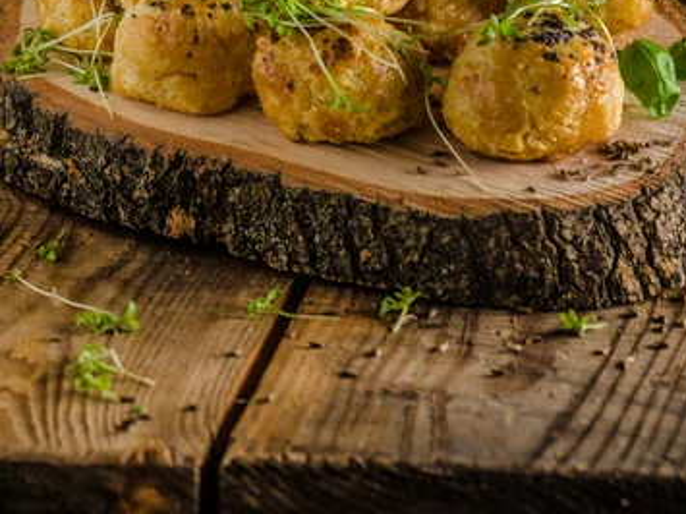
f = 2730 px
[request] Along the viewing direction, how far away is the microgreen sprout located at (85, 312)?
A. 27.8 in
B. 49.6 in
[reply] A.
